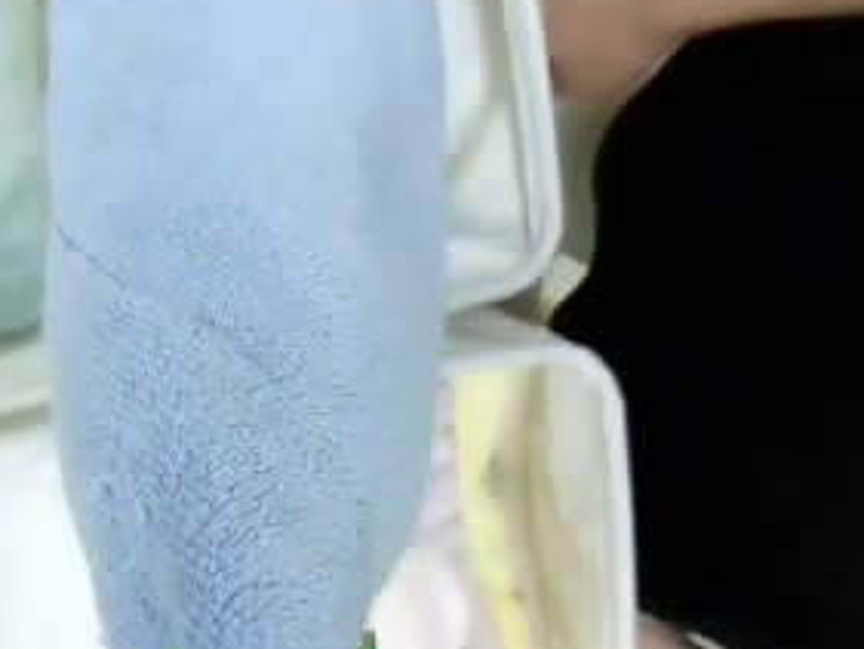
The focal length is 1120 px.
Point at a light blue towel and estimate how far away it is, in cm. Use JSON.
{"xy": [244, 302], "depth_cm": 14.4}
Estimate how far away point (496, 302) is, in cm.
43.7
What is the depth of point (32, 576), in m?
0.425
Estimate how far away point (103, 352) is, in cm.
14.8
